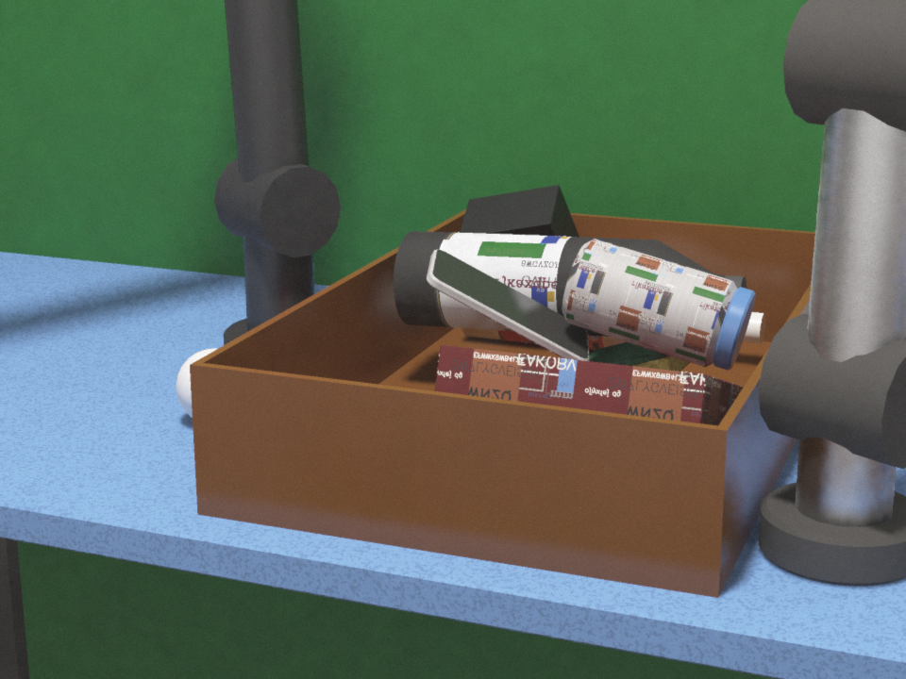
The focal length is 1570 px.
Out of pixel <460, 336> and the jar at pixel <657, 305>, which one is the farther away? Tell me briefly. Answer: Pixel <460, 336> is deeper.
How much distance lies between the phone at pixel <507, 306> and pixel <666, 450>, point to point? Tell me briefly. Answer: Roughly 289 mm.
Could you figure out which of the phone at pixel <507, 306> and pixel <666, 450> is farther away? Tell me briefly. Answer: The phone at pixel <507, 306> lies farther out.
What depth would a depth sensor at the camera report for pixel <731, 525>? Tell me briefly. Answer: It's 1078 mm away.
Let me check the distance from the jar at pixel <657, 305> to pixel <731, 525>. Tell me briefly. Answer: Somewhere around 241 mm.
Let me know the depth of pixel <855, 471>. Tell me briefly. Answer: I'd say 1073 mm.
